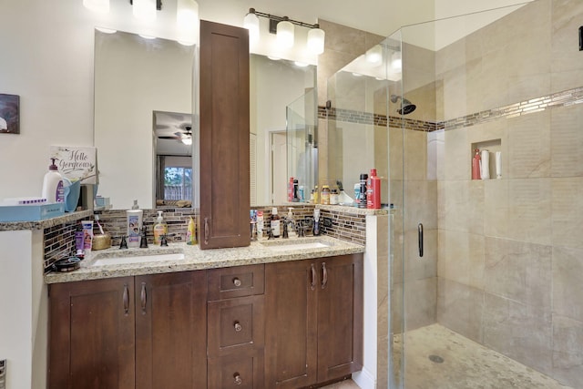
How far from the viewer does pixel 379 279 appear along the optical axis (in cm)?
170

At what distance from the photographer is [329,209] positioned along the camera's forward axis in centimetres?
209

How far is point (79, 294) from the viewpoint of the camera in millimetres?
1204

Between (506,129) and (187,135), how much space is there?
2.31 m

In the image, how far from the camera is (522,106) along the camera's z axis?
6.16ft

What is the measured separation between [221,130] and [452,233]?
209cm

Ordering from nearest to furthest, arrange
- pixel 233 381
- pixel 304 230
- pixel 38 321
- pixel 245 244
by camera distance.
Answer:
pixel 38 321, pixel 233 381, pixel 245 244, pixel 304 230

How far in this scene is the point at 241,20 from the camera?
203 centimetres

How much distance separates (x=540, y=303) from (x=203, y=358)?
2171mm

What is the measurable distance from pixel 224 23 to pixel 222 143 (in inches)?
39.0

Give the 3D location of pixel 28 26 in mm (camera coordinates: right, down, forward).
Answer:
(-1509, -962, 1538)

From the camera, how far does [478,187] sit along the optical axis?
215 centimetres

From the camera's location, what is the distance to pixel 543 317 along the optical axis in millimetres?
1782

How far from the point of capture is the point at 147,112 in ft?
5.83

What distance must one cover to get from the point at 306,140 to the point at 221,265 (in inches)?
50.5

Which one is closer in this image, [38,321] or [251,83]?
[38,321]

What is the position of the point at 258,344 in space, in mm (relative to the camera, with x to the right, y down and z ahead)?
(-186, 842, 1500)

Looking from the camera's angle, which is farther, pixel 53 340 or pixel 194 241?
pixel 194 241

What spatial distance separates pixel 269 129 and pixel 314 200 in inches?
27.2

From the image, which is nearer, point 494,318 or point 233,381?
point 233,381

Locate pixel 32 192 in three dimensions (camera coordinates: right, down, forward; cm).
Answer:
(-151, -1, 156)

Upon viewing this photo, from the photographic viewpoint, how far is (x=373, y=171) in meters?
1.78

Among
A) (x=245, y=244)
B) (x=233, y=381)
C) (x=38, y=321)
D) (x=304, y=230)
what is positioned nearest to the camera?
(x=38, y=321)
